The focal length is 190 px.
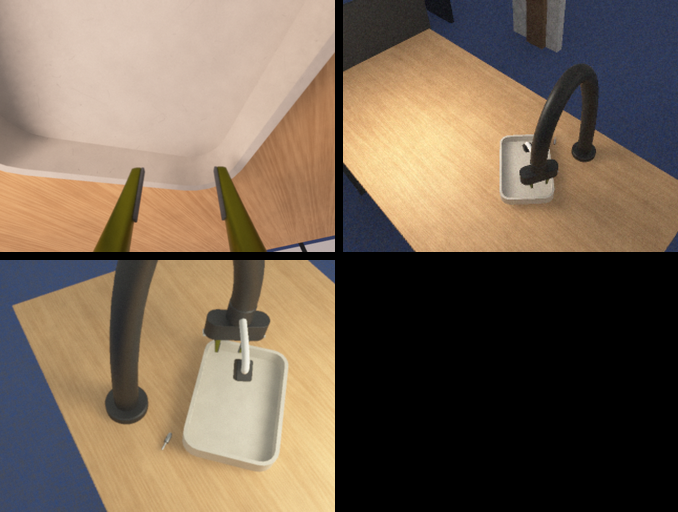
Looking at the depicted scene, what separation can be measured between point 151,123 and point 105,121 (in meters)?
0.03

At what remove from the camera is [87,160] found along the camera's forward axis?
0.488ft

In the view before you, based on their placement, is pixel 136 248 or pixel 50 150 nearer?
pixel 50 150

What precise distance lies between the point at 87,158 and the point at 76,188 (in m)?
0.08

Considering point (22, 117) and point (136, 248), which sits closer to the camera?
point (22, 117)

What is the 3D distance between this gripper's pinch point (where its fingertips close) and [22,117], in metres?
0.12

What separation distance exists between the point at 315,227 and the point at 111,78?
0.41 metres

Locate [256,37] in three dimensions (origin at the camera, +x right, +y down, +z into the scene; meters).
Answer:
(0.052, -0.051, 0.103)

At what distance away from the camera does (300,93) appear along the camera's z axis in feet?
0.30

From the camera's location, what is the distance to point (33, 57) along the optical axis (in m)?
0.12

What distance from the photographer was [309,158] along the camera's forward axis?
180mm

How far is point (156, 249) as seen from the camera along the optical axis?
354 mm

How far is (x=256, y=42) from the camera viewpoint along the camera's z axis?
4.14 inches

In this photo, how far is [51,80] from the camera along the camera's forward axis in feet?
0.41

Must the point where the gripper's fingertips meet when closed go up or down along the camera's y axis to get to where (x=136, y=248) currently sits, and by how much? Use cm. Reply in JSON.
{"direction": "down", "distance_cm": 19.4}

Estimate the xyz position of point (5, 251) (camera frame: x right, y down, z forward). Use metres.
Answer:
(-0.267, 0.209, 0.336)

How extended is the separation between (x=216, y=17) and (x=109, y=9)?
0.06 metres

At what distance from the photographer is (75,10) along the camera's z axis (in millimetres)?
99

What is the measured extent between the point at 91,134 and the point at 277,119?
0.445 feet

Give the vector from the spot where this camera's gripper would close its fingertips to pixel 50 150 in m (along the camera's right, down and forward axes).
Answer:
(-0.095, -0.008, 0.031)

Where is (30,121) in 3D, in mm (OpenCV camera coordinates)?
(-100, -3, 147)

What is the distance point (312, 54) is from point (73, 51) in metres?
0.13

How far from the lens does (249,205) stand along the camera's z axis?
0.24m
